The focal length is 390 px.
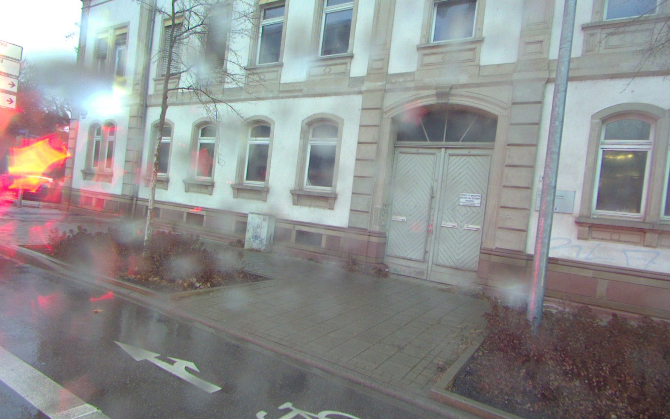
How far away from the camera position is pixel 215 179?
42.7 feet

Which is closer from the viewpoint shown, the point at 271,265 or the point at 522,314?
the point at 522,314

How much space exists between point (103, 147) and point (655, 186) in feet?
60.0

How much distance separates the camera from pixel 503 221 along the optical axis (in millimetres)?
8268

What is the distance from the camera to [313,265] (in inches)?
391

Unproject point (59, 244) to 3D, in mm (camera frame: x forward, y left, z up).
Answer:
(7772, 5489, -676)

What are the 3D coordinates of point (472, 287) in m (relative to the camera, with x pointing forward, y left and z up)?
(8.37, -2.92, -1.61)

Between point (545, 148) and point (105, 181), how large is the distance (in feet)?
52.6

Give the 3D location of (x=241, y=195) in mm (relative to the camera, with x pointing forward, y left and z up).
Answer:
(12386, 2957, 423)

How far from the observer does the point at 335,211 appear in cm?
1053

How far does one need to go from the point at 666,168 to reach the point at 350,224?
21.0 ft

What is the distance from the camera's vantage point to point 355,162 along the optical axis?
33.6 ft

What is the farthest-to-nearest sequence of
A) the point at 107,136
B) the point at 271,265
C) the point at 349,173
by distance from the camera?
the point at 107,136 → the point at 349,173 → the point at 271,265

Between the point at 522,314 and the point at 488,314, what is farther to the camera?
the point at 488,314

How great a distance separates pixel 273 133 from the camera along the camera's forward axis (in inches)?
465

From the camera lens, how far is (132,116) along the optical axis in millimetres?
15300

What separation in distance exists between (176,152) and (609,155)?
1289cm

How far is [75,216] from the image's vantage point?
15.7 m

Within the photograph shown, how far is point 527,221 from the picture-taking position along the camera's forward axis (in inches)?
317

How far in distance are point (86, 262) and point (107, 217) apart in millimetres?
9548

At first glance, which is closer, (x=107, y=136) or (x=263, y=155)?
(x=263, y=155)

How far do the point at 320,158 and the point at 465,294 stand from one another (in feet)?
17.2

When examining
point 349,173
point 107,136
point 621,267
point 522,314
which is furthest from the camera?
point 107,136
